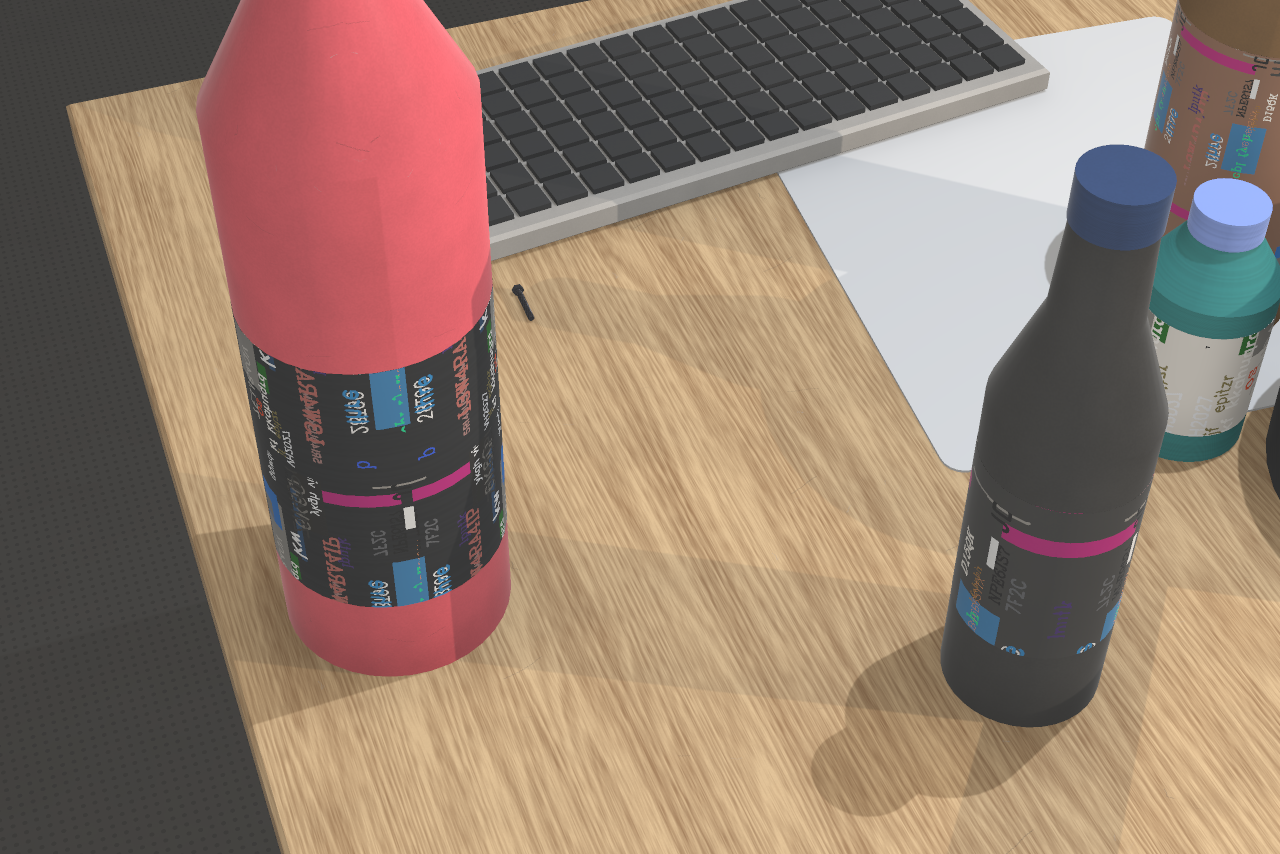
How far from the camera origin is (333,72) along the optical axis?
0.579 metres

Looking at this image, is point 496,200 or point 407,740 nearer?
point 407,740

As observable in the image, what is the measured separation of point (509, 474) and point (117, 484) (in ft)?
3.472

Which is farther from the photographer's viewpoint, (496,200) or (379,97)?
(496,200)

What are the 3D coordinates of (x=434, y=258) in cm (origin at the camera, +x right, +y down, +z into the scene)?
(-6.4, -5.3, 62.3)

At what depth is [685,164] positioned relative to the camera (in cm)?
95.2

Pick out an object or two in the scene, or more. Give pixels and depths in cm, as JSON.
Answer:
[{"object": "bottle", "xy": [1064, 459], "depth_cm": 63.9}, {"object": "keyboard", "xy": [725, 104], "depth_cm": 98.5}]

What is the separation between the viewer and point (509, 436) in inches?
33.19

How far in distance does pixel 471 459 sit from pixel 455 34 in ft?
1.409

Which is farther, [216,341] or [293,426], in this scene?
[216,341]

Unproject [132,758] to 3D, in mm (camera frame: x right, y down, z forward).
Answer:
(-403, 263, 1583)

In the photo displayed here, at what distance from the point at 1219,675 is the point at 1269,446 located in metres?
0.123

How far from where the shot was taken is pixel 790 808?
709 mm

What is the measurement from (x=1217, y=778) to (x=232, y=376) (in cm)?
44.0

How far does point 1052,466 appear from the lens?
2.108 ft

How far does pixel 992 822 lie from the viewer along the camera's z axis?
0.705 m

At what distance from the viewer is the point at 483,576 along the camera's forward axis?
0.740 metres

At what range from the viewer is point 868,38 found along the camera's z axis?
1028mm
